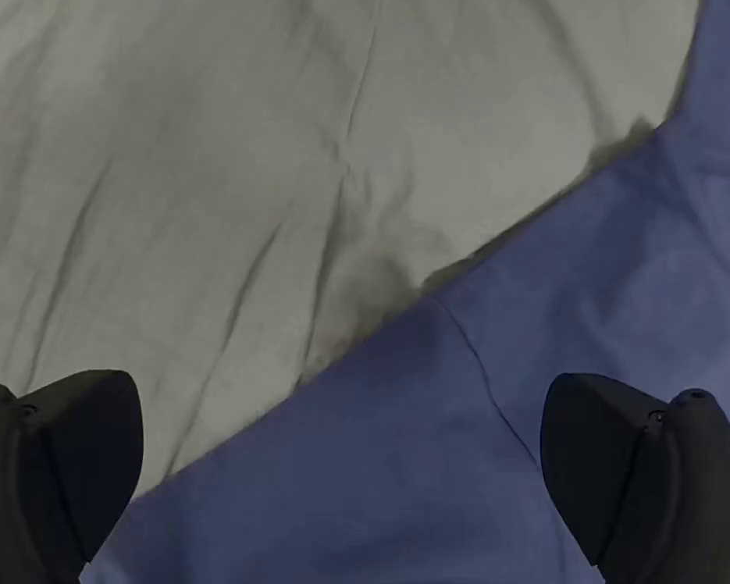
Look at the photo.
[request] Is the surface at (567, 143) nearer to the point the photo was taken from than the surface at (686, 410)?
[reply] no
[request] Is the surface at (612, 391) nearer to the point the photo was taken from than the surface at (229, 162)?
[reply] yes
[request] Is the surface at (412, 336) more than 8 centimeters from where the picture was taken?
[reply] yes
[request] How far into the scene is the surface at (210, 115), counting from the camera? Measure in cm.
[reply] ~17.8 centimeters
